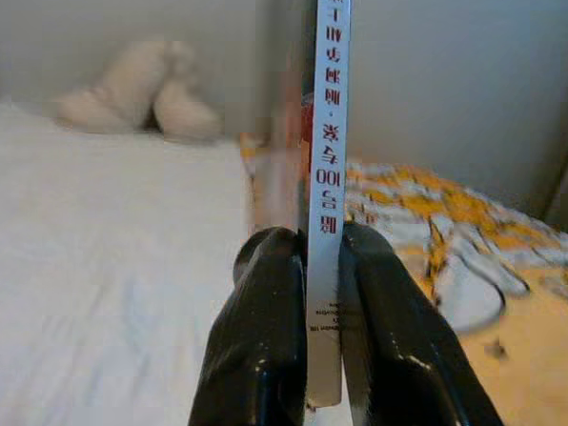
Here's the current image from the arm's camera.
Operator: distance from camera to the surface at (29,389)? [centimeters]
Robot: About 29 centimeters.
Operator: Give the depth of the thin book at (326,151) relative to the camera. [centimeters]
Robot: Somewhere near 8 centimeters.
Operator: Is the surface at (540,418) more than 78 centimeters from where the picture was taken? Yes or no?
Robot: no
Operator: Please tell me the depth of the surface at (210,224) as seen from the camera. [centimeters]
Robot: 62 centimeters, roughly.
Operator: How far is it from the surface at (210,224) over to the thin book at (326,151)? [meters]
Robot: My estimate is 0.55 meters.
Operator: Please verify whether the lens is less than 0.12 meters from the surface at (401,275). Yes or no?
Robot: yes
